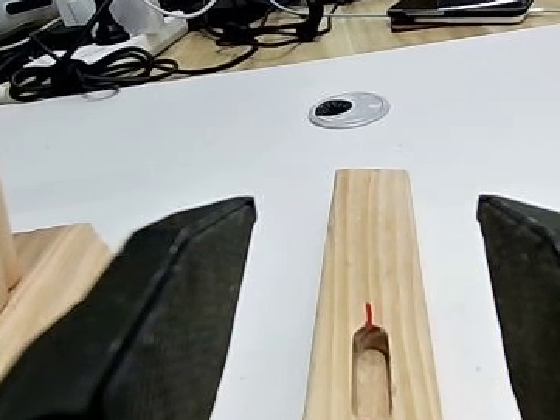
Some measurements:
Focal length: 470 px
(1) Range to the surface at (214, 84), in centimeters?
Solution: The surface at (214, 84) sits about 41.9 cm away.
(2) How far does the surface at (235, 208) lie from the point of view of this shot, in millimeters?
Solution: The surface at (235, 208) sits about 96 mm away.
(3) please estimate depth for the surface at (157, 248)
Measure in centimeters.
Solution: Around 7.5 cm.
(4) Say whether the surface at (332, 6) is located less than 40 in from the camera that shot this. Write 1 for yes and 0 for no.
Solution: 1
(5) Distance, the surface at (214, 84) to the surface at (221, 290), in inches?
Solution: ~14.0 in
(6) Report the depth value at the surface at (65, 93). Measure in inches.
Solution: The camera is 18.4 in from the surface at (65, 93).
